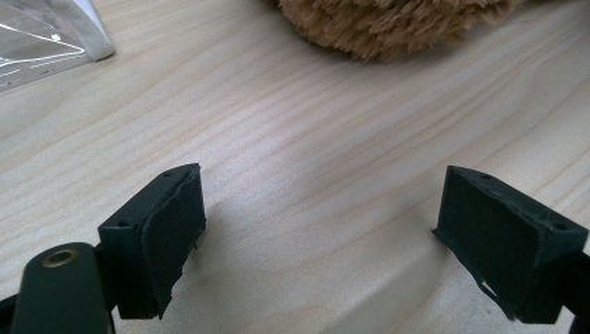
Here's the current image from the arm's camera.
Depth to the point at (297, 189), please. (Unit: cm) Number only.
11
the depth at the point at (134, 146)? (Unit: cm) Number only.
12
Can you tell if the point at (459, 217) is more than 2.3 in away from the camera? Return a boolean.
True
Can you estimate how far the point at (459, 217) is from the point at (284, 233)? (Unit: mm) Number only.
52
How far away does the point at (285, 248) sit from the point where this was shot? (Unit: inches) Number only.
4
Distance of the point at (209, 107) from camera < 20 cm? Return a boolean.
True
